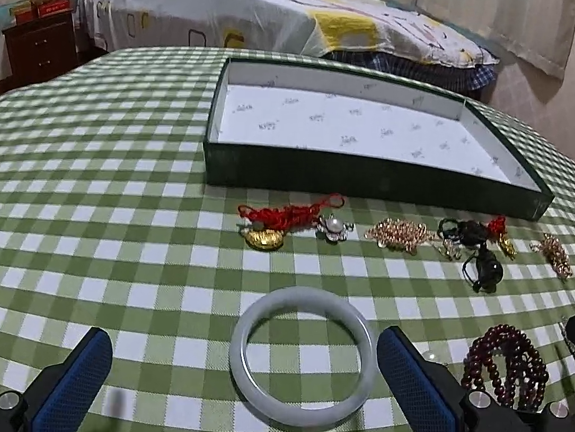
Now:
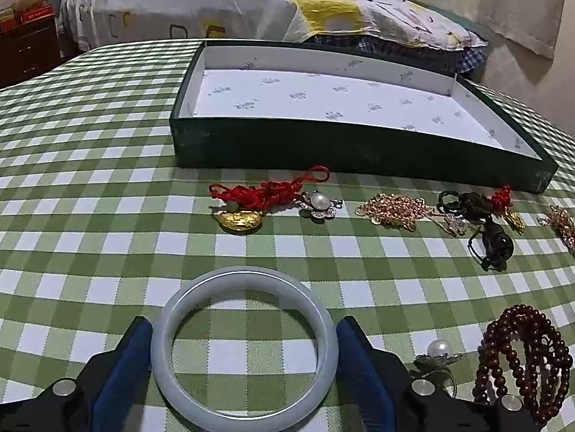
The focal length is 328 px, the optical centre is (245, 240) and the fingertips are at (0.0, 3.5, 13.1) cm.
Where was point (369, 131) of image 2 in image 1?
[382, 164]
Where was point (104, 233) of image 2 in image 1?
[142, 243]
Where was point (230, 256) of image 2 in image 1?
[256, 270]
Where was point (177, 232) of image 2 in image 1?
[209, 247]
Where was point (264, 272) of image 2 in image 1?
[291, 286]
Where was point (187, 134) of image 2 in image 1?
[218, 156]
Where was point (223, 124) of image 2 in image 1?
[254, 151]
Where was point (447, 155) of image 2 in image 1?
[451, 185]
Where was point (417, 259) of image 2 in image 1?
[415, 280]
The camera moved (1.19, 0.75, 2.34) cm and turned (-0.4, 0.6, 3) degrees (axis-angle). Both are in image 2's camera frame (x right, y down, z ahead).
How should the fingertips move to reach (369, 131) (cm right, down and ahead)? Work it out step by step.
Match in image 1: (382, 164)
Lens distortion: too large to triangulate
Estimated depth ≈ 17.8 cm
Right of the camera ≈ 7.4 cm
Down from the camera ≈ -6.5 cm
From the fingertips = (right, down, depth) − fingertips = (7.4, -6.5, 17.8) − (0.0, 3.5, 13.1) = (7.4, -10.0, 4.7) cm
Between the fingers? no
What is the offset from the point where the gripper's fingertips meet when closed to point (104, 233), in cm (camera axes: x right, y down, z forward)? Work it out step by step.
Match in image 1: (142, 243)
Lens distortion: too large to triangulate
Estimated depth ≈ 16.1 cm
Right of the camera ≈ -7.4 cm
Down from the camera ≈ -0.3 cm
From the fingertips = (right, down, depth) − fingertips = (-7.4, -0.3, 16.1) − (0.0, 3.5, 13.1) = (-7.4, -3.8, 3.0) cm
Between the fingers? no
